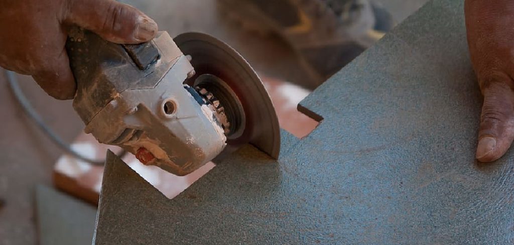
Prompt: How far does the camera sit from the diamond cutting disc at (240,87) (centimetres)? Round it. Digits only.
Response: 58

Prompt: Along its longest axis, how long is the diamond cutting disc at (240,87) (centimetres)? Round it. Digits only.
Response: 11

